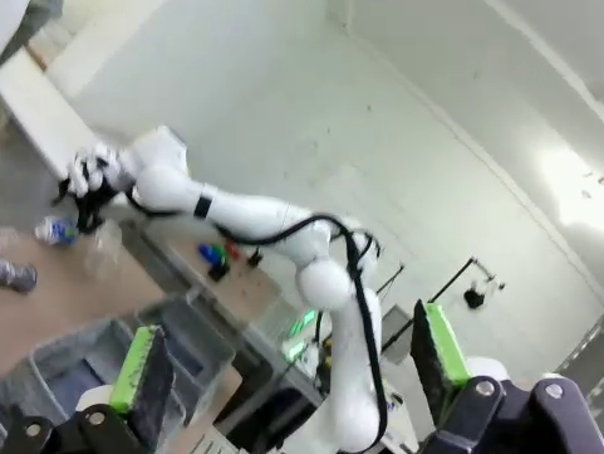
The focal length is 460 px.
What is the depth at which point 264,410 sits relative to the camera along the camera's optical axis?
2672 millimetres

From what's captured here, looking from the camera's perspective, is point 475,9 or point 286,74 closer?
point 475,9

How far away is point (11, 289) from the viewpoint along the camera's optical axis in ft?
2.311

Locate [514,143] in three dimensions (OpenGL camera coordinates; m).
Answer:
(1.505, 0.564, -2.950)

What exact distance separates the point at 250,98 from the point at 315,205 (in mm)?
1014

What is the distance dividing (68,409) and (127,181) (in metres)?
0.505

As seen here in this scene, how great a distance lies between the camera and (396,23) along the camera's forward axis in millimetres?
2749

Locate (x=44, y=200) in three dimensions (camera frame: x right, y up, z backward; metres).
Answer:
(-1.258, 0.119, -1.987)

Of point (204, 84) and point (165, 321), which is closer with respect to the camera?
point (165, 321)

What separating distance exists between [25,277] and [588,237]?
362.5 cm

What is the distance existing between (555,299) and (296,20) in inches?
123.22

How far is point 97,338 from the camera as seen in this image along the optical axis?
723 millimetres

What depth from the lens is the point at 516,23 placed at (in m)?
1.845

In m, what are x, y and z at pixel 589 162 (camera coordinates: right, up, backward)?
(1.697, 0.351, -2.297)

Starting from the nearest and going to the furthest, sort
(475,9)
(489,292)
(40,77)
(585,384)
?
(40,77), (475,9), (489,292), (585,384)

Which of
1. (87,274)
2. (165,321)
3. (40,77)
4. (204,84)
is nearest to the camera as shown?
(87,274)

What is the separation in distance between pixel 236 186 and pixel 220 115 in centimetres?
59.3

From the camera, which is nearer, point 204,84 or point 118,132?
point 118,132

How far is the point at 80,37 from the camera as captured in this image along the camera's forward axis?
6.031 feet

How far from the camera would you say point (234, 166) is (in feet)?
11.921

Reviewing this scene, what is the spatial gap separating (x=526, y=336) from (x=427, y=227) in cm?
134.9

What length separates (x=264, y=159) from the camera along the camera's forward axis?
3.613 m

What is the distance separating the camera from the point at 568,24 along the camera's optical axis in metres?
1.565
